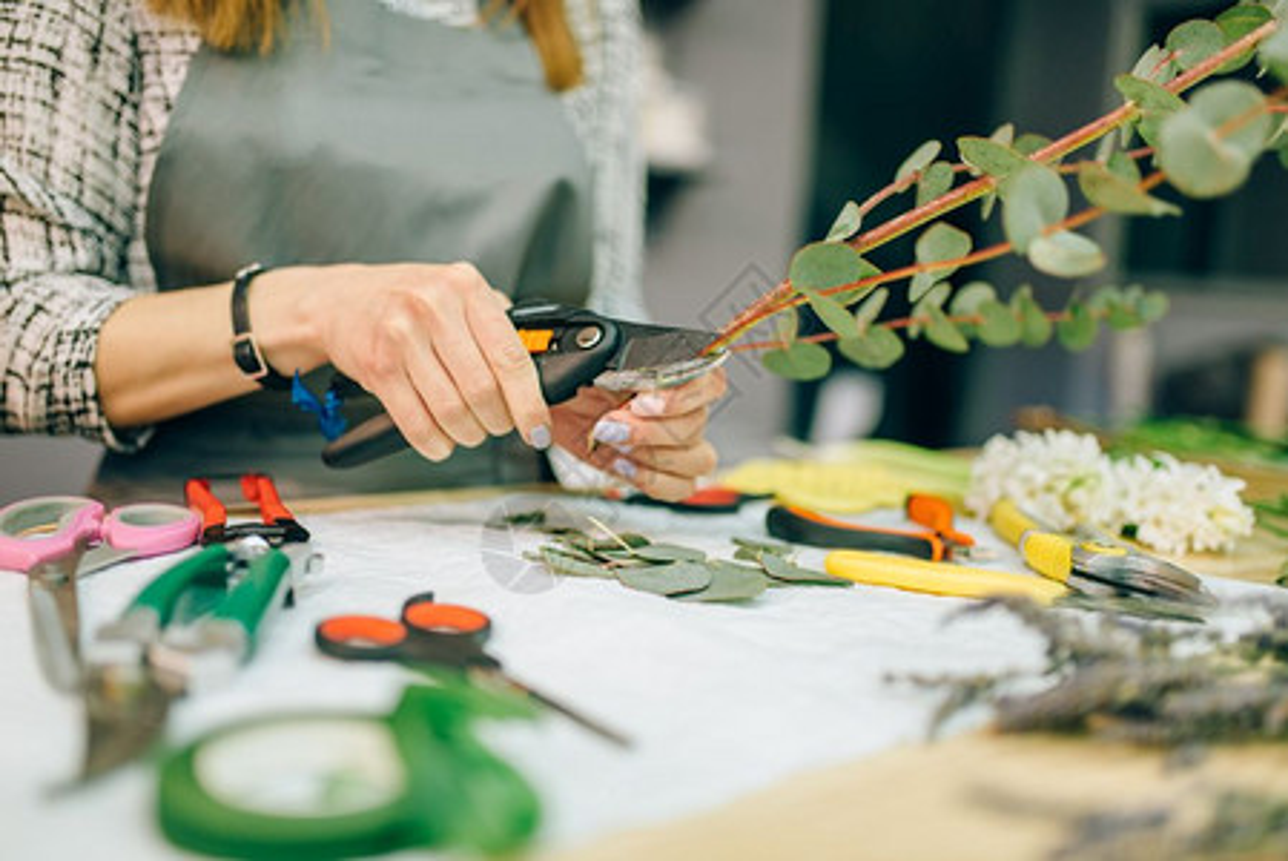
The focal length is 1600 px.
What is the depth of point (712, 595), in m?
0.69
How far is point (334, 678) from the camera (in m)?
0.59
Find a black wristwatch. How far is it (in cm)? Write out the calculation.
Position in the image: (248, 340)
Opposite edges: (236, 274), (262, 386)
Apparent size = √((262 − 236)² + (386 − 274)²) = 115 px
Physical size ≈ 6.1 cm
Distance = focal length × physical size / apparent size = 1600 × 6.1 / 115 = 84.9 cm
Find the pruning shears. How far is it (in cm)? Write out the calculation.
Position in the image: (566, 365)
Opposite edges: (322, 452), (715, 334)
Apparent size = √((715 − 322)² + (452 − 334)²) = 410 px
Physical size ≈ 19.5 cm
Distance = focal length × physical size / apparent size = 1600 × 19.5 / 410 = 76.1 cm
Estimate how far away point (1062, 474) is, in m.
0.87
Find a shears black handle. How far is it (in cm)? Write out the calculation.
Position in the image: (552, 354)
Opposite edges: (322, 460), (612, 322)
Apparent size = √((612 − 322)² + (460 − 322)²) = 321 px
Physical size ≈ 15.2 cm
Distance = focal length × physical size / apparent size = 1600 × 15.2 / 321 = 75.8 cm
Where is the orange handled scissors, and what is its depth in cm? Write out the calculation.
Position in the image: (434, 647)
Opposite edges: (322, 621), (629, 744)
Apparent size = √((629 − 322)² + (744 − 621)²) = 331 px
Physical size ≈ 12.6 cm
Distance = focal length × physical size / apparent size = 1600 × 12.6 / 331 = 60.9 cm
